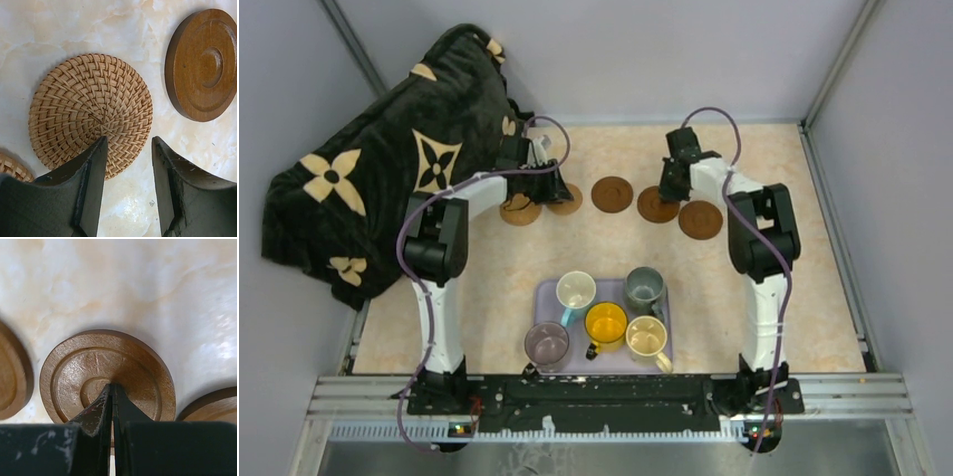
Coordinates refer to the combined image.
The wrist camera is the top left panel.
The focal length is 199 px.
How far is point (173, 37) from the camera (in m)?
0.174
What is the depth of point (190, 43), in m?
0.176
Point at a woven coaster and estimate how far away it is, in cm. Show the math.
Position in the image: (90, 113)
Edges: (31, 103), (150, 125)
Size in pixels = √((150 − 31)² + (125 − 103)²) = 121 px
Real size ≈ 9.6 cm
Distance = focal length × real size ÷ size in pixels = 199 × 9.6 ÷ 121 = 15.8 cm
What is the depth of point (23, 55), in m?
0.119
